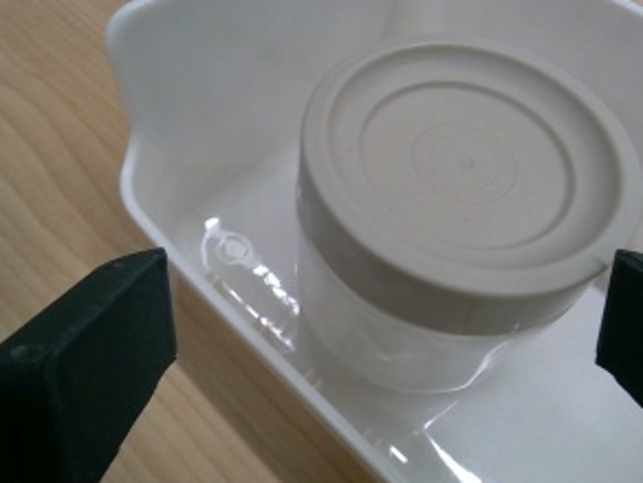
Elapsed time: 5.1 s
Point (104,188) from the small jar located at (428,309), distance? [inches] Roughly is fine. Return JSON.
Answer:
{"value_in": 6}
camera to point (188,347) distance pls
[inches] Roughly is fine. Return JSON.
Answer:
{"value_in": 7}
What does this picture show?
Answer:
A clear round container with a pale lid sits in a glossy white plastic bin on a wood-grain surface, with dark gripper fingers at the sides.
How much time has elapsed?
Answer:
The elapsed time is 5.1 seconds.
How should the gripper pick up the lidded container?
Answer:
Gently, by its sides, keeping it upright.
